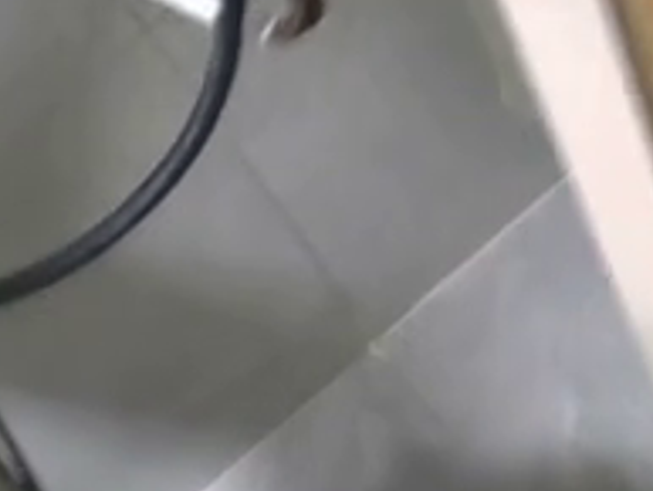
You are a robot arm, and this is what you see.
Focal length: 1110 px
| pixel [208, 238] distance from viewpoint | 85.2 cm. |
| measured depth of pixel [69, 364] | 86.3 cm. |
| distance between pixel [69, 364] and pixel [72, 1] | 29.4 cm. |
